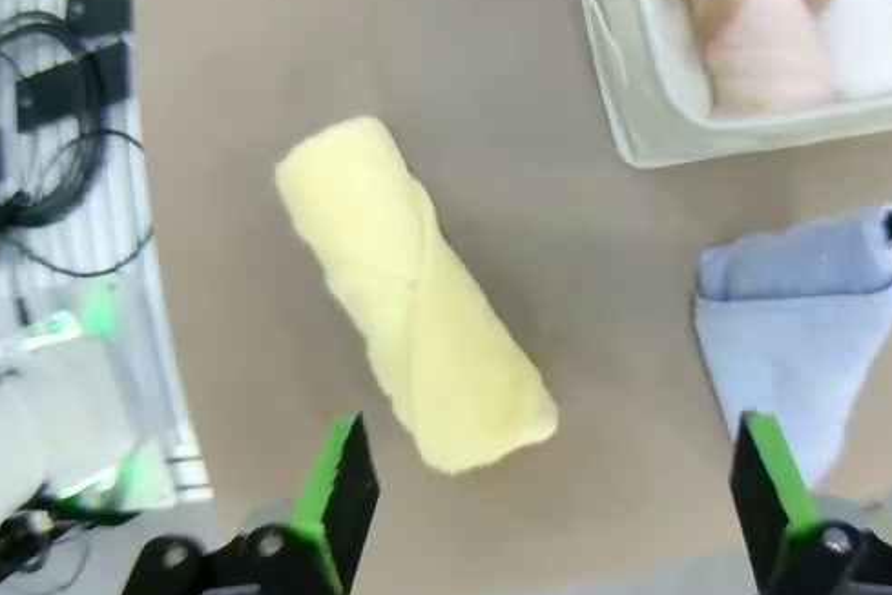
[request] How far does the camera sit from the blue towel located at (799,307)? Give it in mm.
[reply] 335
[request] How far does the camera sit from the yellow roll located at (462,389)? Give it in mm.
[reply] 373
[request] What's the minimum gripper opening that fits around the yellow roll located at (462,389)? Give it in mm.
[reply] 71
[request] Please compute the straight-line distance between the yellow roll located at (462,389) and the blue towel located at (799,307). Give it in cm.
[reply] 19.3
